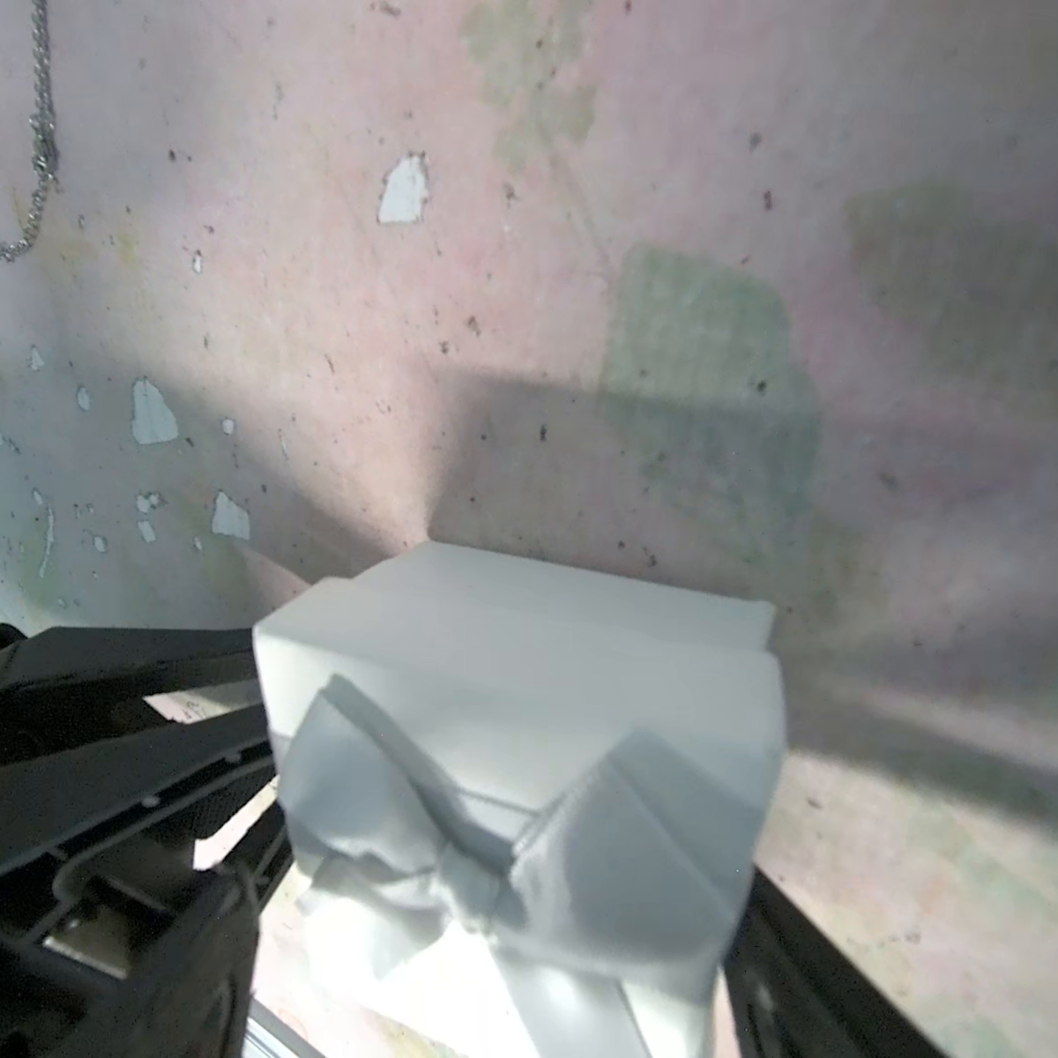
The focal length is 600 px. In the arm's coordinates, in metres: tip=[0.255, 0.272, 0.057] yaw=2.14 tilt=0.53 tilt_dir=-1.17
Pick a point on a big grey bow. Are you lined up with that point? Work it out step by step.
Big grey bow: pixel (614, 890)
Going straight down, the gripper lands at: (475, 887)
Offset right in the picture ≈ 0.022 m
Offset up in the picture ≈ 0.017 m
Picture right, in the arm's axes = (cos(yaw), sin(yaw)) = (cos(2.14), sin(2.14)) = (-0.539, 0.842)
Picture up, in the arm's axes = (-sin(yaw), cos(yaw)) = (-0.842, -0.539)
Move = offset right * picture right + offset up * picture up = 0.022 * (-0.539, 0.842) + 0.017 * (-0.842, -0.539) = (-0.026, 0.009) m
Goal = tip + move = (0.255, 0.272) + (-0.026, 0.009) = (0.229, 0.281) m
Length of the move = sqrt((-0.026)^2 + 0.009^2) = 0.028 m
Lined up (within 0.02 m)? 0.028 >= 0.02, so no
